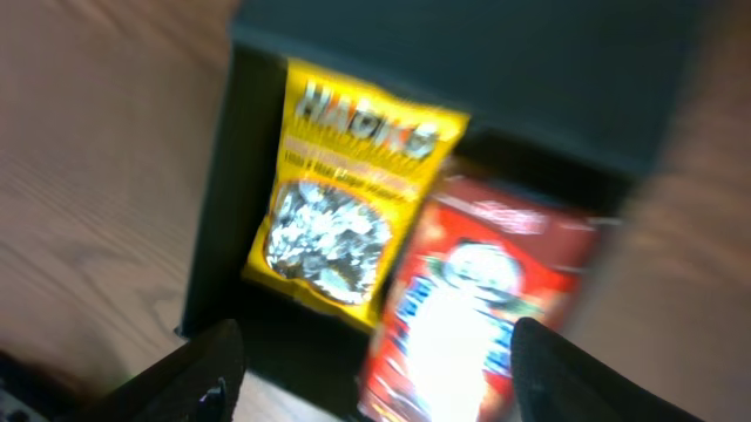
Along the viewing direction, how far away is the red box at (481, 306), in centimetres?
Roughly 17.7 centimeters from the viewpoint.
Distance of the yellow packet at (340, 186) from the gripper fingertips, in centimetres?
The yellow packet at (340, 186) is 15.1 centimeters away.
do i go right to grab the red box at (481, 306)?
yep
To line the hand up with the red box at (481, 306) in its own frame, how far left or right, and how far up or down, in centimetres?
Go 5.1 centimeters to the right and 4.4 centimeters down.
